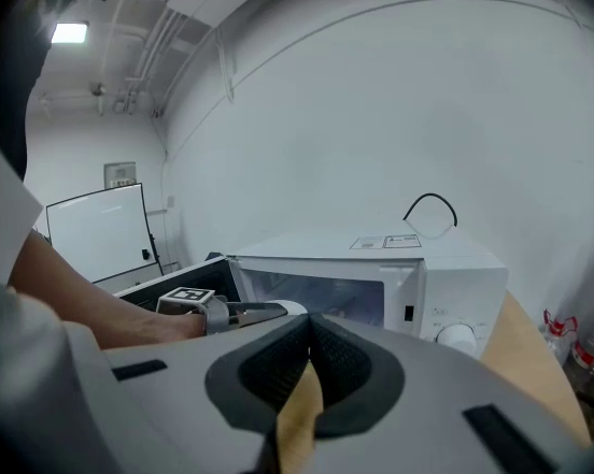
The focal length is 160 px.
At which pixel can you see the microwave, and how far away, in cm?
(399,278), 14.9 cm

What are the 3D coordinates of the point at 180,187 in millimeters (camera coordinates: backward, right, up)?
(-1703, -1408, 576)

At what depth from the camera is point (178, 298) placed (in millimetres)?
194

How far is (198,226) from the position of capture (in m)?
1.590

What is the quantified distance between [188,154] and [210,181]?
1.890 ft

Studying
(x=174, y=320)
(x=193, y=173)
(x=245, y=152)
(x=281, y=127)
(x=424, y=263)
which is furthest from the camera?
(x=193, y=173)

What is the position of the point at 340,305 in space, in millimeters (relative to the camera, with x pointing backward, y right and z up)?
(-402, 113, -183)

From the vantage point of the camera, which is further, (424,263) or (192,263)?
(192,263)

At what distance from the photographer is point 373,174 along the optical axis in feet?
1.990

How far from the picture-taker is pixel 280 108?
76.1cm

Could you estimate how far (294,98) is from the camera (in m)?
0.703

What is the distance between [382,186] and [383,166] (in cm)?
8.6

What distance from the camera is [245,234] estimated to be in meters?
1.159

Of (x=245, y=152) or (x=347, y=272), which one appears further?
(x=245, y=152)

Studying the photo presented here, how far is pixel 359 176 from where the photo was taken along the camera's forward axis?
640 millimetres

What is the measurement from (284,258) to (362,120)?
0.689 m

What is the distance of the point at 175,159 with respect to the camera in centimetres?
166.7

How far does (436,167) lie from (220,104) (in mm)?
1520
